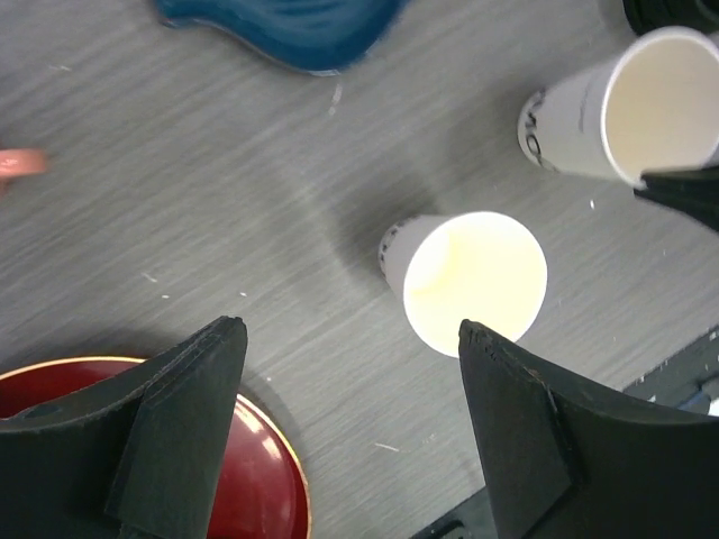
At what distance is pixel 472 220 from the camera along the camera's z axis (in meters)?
0.251

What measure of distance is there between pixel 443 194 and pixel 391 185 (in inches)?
1.73

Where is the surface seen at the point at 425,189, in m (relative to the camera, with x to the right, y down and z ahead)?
(0.051, -0.065, 0.350)

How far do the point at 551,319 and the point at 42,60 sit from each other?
0.434m

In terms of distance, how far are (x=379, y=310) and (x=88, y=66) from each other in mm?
265

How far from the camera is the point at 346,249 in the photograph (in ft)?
1.136

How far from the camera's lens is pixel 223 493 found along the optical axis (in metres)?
0.363

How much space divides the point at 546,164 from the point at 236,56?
9.61 inches

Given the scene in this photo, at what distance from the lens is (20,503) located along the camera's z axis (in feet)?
0.178

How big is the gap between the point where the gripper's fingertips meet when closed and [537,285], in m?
0.160

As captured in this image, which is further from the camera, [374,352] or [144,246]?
[374,352]

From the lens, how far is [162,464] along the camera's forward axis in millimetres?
85

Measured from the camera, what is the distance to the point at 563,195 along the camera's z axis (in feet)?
1.239

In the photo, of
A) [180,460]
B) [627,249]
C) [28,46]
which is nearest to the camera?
[180,460]

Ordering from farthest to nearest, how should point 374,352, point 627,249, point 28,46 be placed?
1. point 627,249
2. point 374,352
3. point 28,46

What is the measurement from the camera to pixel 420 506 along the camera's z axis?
414 mm

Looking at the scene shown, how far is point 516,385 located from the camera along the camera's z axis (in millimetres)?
95

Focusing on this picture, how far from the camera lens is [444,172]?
1.149 feet

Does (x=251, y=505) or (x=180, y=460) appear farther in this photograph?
(x=251, y=505)

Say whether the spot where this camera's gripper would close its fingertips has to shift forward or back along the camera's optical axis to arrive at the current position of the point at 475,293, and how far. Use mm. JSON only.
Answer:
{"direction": "forward", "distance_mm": 167}

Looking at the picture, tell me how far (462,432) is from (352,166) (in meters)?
0.260

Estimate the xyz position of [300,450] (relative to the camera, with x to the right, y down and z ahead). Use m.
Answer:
(-0.051, 0.152, 0.374)

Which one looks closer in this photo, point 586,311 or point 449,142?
point 449,142

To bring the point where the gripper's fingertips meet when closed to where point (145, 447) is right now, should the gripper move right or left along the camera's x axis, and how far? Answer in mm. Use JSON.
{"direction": "left", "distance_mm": 35}

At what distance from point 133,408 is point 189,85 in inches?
10.99

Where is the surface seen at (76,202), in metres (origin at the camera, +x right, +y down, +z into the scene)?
(-0.193, -0.047, 0.298)

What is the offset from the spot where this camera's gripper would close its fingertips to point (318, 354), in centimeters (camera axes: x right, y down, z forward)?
(-3.1, 4.9, 21.0)
